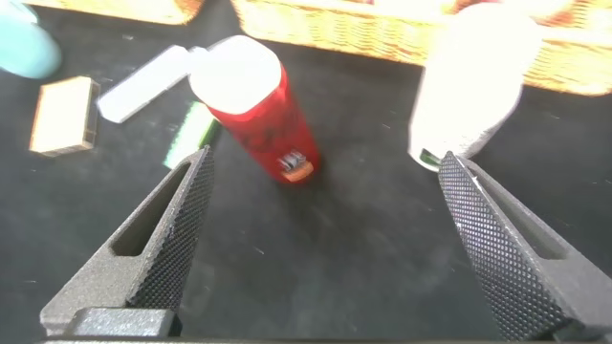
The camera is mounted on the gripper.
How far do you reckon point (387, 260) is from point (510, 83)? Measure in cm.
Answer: ~16.1 centimeters.
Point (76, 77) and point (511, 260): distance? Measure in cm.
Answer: ~53.8 centimeters.
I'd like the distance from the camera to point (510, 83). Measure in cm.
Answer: ~18.6 centimeters.
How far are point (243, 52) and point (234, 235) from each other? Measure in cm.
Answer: ~18.1 centimeters.
